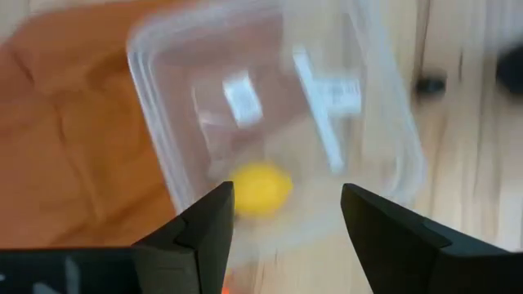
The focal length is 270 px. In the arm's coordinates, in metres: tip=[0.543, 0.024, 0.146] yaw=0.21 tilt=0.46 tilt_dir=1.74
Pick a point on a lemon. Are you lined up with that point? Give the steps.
Lemon: at (259, 189)
Going straight down, the gripper lands at: (270, 186)
Error right in the image ≈ -0.009 m
Error up in the image ≈ -0.003 m
Image right, in the arm's axes = (cos(yaw), sin(yaw)) = (cos(0.21), sin(0.21)) = (0.978, 0.208)
Image up, in the arm's axes = (-sin(yaw), cos(yaw)) = (-0.208, 0.978)
Move = error right × image right + error up × image up = -0.009 × (0.978, 0.208) + (-0.003) × (-0.208, 0.978) = (-0.008, -0.005) m
Goal = tip + move = (0.543, 0.024) + (-0.008, -0.005) = (0.535, 0.019) m
Distance to move = √((-0.008)² + (-0.005)²) = 0.009 m
Lined up (within 0.02 m)? 0.009 < 0.02, so yes
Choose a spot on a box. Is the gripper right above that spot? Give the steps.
Box: at (274, 122)
Going straight down, the gripper lands at: (270, 186)
Error right in the image ≈ 0.005 m
Error up in the image ≈ 0.057 m
Image right, in the arm's axes = (cos(yaw), sin(yaw)) = (cos(0.21), sin(0.21)) = (0.978, 0.208)
Image up, in the arm's axes = (-sin(yaw), cos(yaw)) = (-0.208, 0.978)
Move = error right × image right + error up × image up = 0.005 × (0.978, 0.208) + 0.057 × (-0.208, 0.978) = (-0.007, 0.057) m
Goal = tip + move = (0.543, 0.024) + (-0.007, 0.057) = (0.536, 0.081) m
Distance to move = √((-0.007)² + 0.057²) = 0.057 m
Lined up (within 0.02 m)? 0.057 ≥ 0.02, so no
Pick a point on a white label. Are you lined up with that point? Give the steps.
White label: at (331, 90)
Going straight down, the gripper lands at: (270, 186)
Error right in the image ≈ 0.060 m
Error up in the image ≈ 0.088 m
Image right, in the arm's axes = (cos(yaw), sin(yaw)) = (cos(0.21), sin(0.21)) = (0.978, 0.208)
Image up, in the arm's axes = (-sin(yaw), cos(yaw)) = (-0.208, 0.978)
Move = error right × image right + error up × image up = 0.060 × (0.978, 0.208) + 0.088 × (-0.208, 0.978) = (0.040, 0.099) m
Goal = tip + move = (0.543, 0.024) + (0.040, 0.099) = (0.583, 0.123) m
Distance to move = √(0.040² + 0.099²) = 0.107 m
Lined up (within 0.02 m)? 0.107 ≥ 0.02, so no
